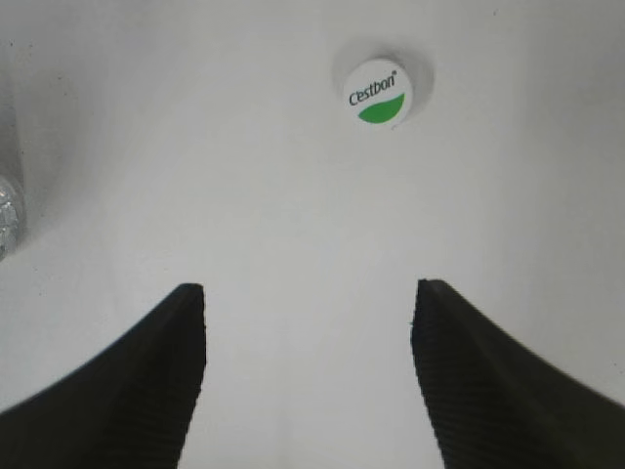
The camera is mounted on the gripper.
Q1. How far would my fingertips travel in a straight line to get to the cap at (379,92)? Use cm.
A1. 12.0 cm.

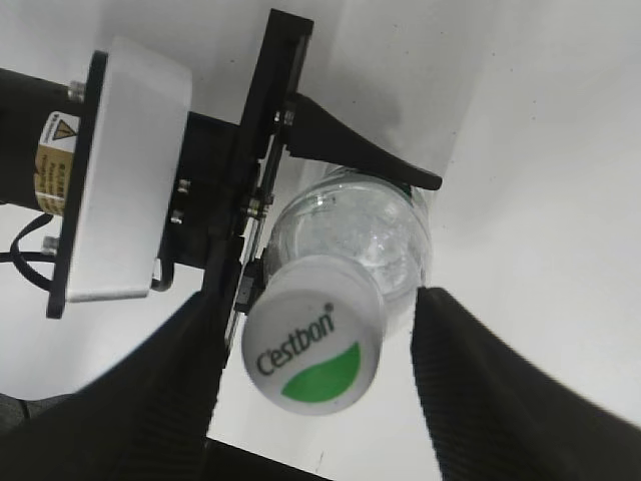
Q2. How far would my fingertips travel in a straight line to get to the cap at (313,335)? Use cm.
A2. 1.3 cm.

